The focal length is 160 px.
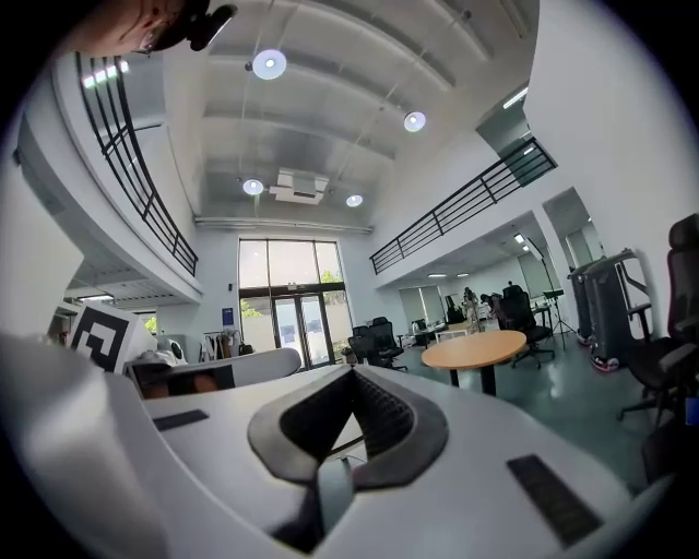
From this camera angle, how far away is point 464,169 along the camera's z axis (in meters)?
3.069

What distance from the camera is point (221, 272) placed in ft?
12.598

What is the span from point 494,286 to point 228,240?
10.433 meters

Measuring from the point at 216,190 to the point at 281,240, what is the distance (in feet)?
8.708

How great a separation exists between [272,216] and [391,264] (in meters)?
4.301

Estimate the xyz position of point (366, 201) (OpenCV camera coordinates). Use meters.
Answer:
(0.510, -3.366, 6.276)

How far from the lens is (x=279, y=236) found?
16.721ft

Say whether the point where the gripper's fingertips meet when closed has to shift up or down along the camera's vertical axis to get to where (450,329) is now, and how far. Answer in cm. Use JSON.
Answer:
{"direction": "down", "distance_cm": 118.6}

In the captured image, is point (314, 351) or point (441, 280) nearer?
point (314, 351)

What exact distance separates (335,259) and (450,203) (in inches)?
165.21

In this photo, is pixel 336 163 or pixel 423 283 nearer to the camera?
pixel 336 163

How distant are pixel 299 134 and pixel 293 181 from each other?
133.1cm

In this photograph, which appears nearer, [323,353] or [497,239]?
[497,239]

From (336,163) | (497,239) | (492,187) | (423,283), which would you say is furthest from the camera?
(423,283)

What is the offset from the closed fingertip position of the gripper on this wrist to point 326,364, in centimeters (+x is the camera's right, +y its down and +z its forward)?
(-87.0, 247.5, 472.5)

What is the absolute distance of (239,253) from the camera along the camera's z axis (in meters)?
4.450

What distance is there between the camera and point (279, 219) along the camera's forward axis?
464.6 centimetres

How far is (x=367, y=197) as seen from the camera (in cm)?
611.5

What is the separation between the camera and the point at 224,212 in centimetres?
406.9

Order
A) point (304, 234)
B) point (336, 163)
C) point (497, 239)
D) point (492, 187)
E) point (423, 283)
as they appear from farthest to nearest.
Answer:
point (423, 283) > point (304, 234) > point (336, 163) > point (497, 239) > point (492, 187)

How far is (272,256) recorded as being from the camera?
4.990 metres

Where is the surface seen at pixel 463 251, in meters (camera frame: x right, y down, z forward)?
(2.985, -0.878, 3.951)

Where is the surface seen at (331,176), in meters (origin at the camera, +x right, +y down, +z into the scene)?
(-0.748, -3.589, 4.881)

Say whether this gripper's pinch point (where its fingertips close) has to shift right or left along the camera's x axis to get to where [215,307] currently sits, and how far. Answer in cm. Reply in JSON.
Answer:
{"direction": "left", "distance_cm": 359.4}

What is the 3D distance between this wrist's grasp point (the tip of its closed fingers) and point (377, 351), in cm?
252.7

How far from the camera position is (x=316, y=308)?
5.227 metres

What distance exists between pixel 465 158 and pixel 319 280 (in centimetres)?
553.7
